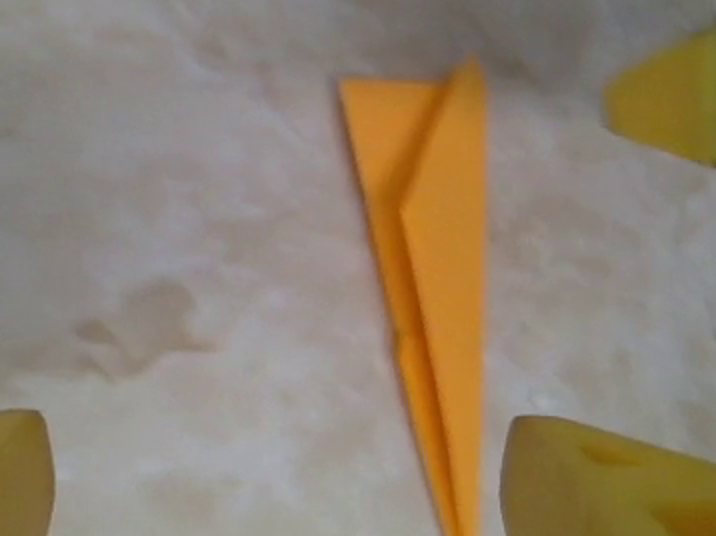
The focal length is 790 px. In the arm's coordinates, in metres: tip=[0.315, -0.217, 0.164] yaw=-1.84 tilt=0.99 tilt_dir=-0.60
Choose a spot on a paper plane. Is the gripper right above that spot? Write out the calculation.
Paper plane: pixel (415, 131)
Where the gripper would land: (29, 508)
Gap right in the picture ≈ 0.129 m
Gap up in the picture ≈ 0.144 m
Picture right, in the arm's axes = (cos(yaw), sin(yaw)) = (cos(-1.84), sin(-1.84)) = (-0.266, -0.964)
Picture up, in the arm's axes = (-sin(yaw), cos(yaw)) = (0.964, -0.266)
Move = gap right * picture right + gap up * picture up = 0.129 * (-0.266, -0.964) + 0.144 * (0.964, -0.266) = (0.105, -0.163) m
Target = tip + move = (0.315, -0.217) + (0.105, -0.163) = (0.420, -0.380) m
Length of the move = sqrt(0.105^2 + (-0.163)^2) = 0.194 m
Lined up (within 0.02 m)? 0.194 >= 0.02, so no
